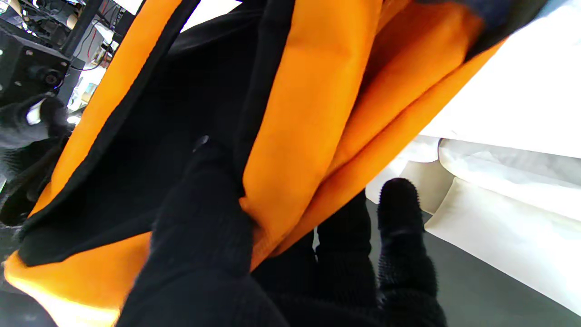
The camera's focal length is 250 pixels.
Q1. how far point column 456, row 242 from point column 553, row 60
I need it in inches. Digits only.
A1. 16.8

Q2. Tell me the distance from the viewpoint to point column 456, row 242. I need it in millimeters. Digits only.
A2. 523

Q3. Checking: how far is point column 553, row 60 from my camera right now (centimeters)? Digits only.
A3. 20.1

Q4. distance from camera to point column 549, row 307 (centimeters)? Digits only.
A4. 40.3

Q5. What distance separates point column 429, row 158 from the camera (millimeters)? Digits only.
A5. 629

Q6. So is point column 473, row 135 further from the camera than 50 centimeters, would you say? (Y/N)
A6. N

